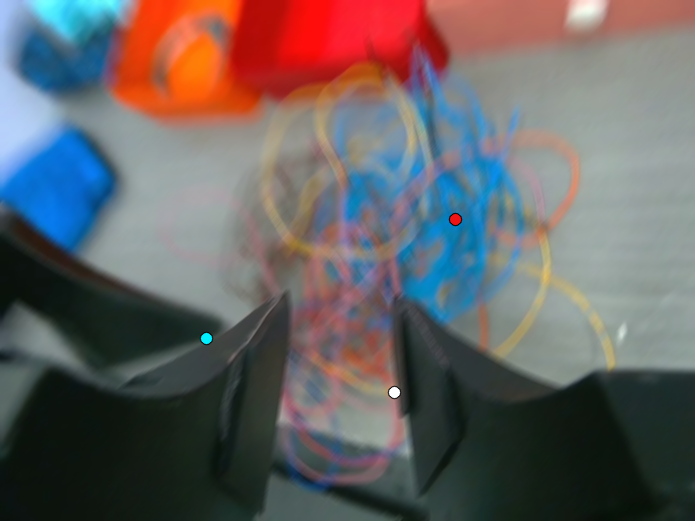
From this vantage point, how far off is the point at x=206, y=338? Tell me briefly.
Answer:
About 22.7 cm from the camera.
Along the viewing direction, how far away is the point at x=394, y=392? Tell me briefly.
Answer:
Close to 30.6 cm.
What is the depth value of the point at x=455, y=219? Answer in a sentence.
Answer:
The depth is 30.1 cm.
